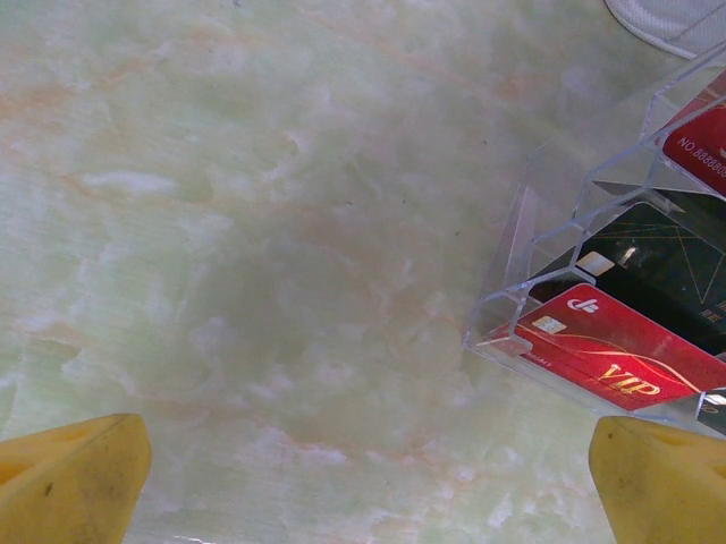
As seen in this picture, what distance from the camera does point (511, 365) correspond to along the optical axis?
200 mm

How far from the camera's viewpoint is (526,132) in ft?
0.72

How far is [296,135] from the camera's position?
18.3 cm

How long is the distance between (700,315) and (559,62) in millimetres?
143

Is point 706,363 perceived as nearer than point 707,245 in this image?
No

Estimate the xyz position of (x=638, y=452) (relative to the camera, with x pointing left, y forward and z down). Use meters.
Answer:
(-0.049, 0.079, 0.032)

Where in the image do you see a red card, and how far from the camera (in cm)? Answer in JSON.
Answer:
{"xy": [618, 357], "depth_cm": 18.0}

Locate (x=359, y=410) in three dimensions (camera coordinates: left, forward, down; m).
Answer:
(0.002, 0.177, 0.055)

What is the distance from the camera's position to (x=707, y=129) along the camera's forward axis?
141 mm

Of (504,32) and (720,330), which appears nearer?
(720,330)

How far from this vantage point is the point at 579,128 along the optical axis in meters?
0.23

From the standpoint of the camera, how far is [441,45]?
20.9 cm

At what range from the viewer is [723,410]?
0.672ft

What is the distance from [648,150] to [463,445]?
0.437 feet

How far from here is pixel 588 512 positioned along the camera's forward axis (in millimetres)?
203

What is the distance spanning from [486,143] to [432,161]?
3.1 centimetres

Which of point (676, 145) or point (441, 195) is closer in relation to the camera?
point (676, 145)

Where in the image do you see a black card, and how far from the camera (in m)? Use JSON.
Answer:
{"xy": [657, 266], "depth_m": 0.155}

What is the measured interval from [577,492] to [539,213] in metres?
0.13
